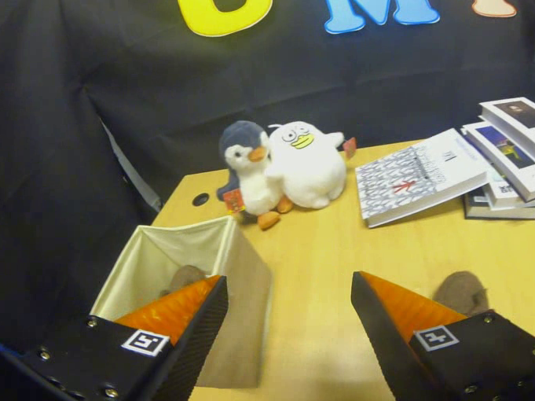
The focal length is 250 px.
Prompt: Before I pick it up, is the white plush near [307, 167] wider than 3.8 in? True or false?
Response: true

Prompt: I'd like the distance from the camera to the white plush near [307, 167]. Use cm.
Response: 46.6 cm

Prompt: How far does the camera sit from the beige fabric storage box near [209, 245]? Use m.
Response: 0.348 m

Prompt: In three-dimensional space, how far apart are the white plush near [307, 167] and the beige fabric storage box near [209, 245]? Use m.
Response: 0.235 m

